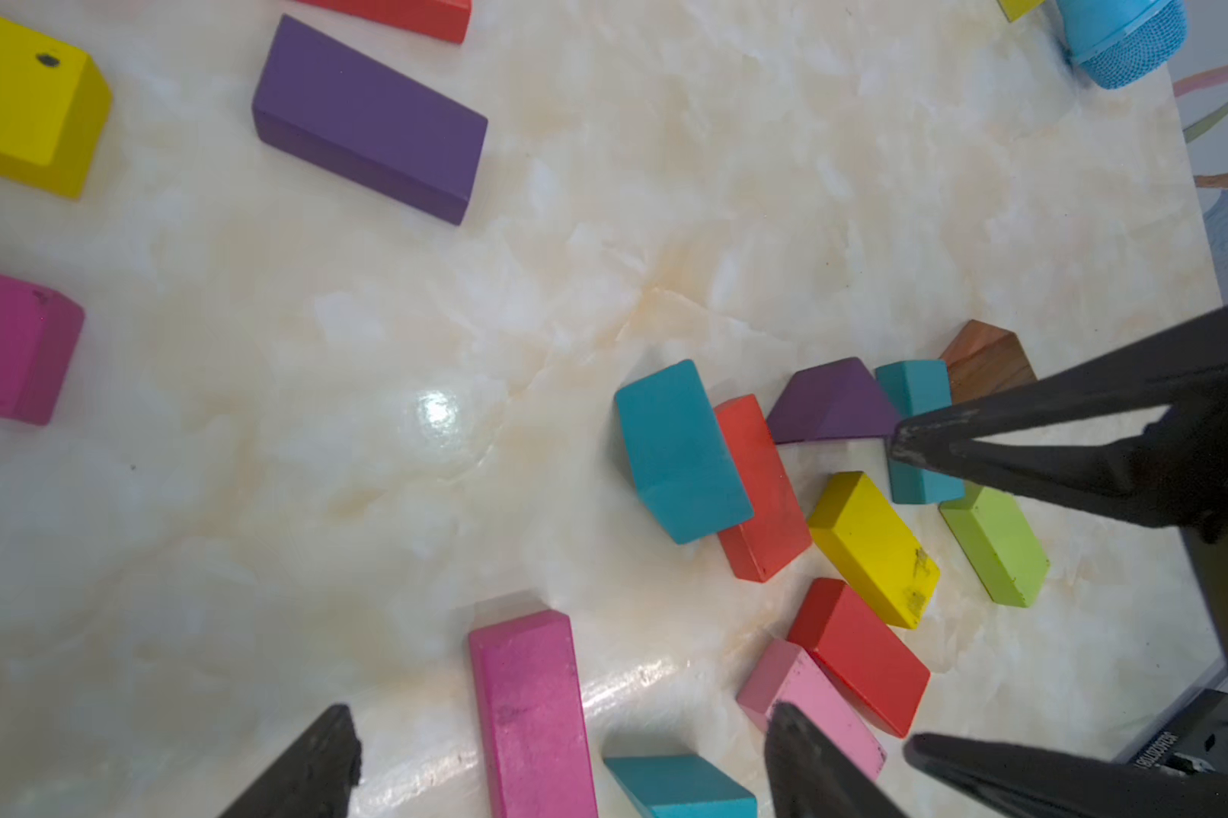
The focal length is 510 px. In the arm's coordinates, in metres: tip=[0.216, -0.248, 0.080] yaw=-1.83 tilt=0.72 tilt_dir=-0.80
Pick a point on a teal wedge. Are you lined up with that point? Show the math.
Teal wedge: pixel (695, 816)
Spot straight below the gripper: (485, 660)
Gap right in the image ≈ 0.058 m
Gap up in the image ≈ -0.044 m
Image right, in the arm's axes = (cos(yaw), sin(yaw)) = (cos(-1.83), sin(-1.83)) = (-0.256, -0.967)
Image up, in the arm's axes = (-sin(yaw), cos(yaw)) = (0.967, -0.256)
Move = gap right * image right + gap up * image up = 0.058 * (-0.256, -0.967) + (-0.044) * (0.967, -0.256) = (-0.057, -0.045) m
Target = tip + move = (0.216, -0.248) + (-0.057, -0.045) = (0.159, -0.293) m
Length of the move = sqrt((-0.057)^2 + (-0.045)^2) = 0.073 m
Lined up (within 0.02 m)? 0.073 >= 0.02, so no
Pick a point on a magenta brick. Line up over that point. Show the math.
Magenta brick: pixel (532, 736)
Spot straight below the gripper: (485, 660)
Gap right in the image ≈ 0.014 m
Gap up in the image ≈ -0.022 m
Image right, in the arm's axes = (cos(yaw), sin(yaw)) = (cos(-1.83), sin(-1.83)) = (-0.256, -0.967)
Image up, in the arm's axes = (-sin(yaw), cos(yaw)) = (0.967, -0.256)
Move = gap right * image right + gap up * image up = 0.014 * (-0.256, -0.967) + (-0.022) * (0.967, -0.256) = (-0.025, -0.008) m
Target = tip + move = (0.216, -0.248) + (-0.025, -0.008) = (0.191, -0.256) m
Length of the move = sqrt((-0.025)^2 + (-0.008)^2) = 0.026 m
Lined up before the move (within 0.02 m)? 0.026 >= 0.02, so no
